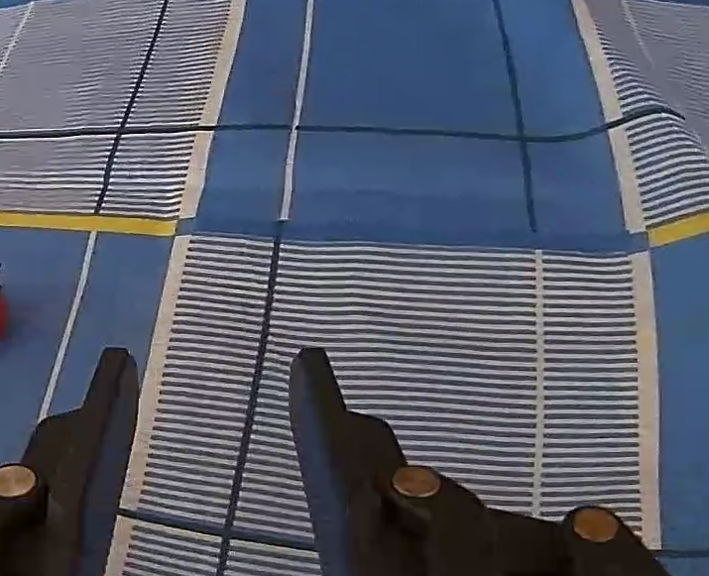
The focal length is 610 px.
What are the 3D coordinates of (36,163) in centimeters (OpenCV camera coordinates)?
(-14.3, -5.5, 24.4)

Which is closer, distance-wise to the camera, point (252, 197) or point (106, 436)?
point (106, 436)

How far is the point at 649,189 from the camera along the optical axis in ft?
0.68

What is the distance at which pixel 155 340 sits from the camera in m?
0.21

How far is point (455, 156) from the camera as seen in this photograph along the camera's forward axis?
0.23 metres

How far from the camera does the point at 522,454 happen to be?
0.19 meters

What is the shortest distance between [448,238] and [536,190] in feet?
0.13

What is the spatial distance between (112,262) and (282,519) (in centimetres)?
11.7

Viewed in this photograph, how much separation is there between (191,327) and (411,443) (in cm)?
8.6

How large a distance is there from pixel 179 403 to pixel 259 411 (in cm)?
2.8

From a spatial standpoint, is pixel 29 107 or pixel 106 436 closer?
pixel 106 436

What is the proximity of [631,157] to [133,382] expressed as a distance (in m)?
0.19

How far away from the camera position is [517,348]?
0.659 ft

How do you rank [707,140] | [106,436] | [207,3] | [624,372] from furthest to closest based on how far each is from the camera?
[207,3] > [707,140] > [624,372] > [106,436]

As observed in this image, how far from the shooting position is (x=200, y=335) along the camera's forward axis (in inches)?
8.17

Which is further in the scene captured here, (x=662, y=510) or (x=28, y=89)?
(x=28, y=89)

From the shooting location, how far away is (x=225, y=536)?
0.580ft

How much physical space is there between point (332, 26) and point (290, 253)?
0.12m

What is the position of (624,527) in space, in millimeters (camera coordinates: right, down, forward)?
(40, 35, 77)

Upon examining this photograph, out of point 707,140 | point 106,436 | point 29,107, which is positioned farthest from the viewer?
point 29,107

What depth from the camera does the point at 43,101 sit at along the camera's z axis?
260mm

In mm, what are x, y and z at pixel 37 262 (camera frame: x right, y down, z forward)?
(-128, -8, 223)

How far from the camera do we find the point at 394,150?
0.23m
